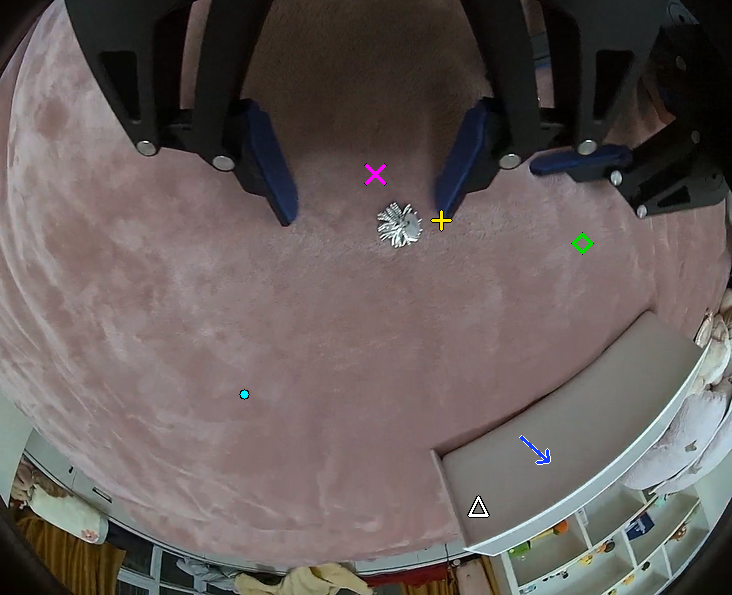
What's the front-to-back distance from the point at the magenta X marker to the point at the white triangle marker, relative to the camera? I'd say 5 cm.
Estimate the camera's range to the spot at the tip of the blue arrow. Its depth is about 16 cm.
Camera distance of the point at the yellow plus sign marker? Around 12 cm.
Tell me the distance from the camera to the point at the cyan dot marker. The depth is 15 cm.
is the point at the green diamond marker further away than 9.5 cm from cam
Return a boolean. true
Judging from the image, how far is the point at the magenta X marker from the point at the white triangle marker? They're about 24 cm apart.
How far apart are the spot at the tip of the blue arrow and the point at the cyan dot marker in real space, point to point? Estimated: 23 cm.
